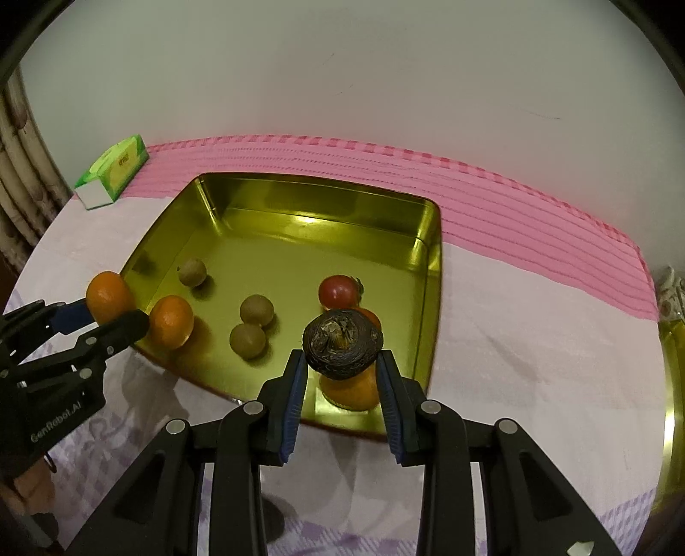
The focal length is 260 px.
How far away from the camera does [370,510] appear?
12.3cm

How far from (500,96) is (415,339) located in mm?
302

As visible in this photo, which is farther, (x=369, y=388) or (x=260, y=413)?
(x=369, y=388)

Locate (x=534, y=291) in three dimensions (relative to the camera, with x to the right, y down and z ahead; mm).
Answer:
(186, 1, 206)

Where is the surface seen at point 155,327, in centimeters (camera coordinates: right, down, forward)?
(-13.2, 2.7, 15.3)

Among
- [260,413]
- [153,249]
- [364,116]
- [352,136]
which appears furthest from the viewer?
[352,136]

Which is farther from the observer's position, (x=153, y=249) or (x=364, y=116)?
(x=364, y=116)

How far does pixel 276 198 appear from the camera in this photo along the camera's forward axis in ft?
0.776

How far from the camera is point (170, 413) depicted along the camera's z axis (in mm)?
152

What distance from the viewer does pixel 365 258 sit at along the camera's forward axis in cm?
22.4

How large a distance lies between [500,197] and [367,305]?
8.97 inches

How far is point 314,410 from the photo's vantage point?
159 millimetres

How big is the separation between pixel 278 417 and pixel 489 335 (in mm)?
177

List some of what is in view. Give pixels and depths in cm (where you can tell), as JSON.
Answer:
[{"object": "orange fruit", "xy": [351, 391], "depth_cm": 13.7}, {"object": "dark brown wrinkled fruit", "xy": [341, 344], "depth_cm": 11.2}, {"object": "pink-striped cloth", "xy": [514, 205], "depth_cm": 26.3}, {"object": "gold square tin tray", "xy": [266, 182], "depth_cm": 22.1}, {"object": "green tissue box", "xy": [114, 171]}]

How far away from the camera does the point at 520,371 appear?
6.59 inches

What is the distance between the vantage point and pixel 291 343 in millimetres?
184

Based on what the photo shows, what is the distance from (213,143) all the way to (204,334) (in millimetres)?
342

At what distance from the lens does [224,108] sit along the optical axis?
31.6 cm
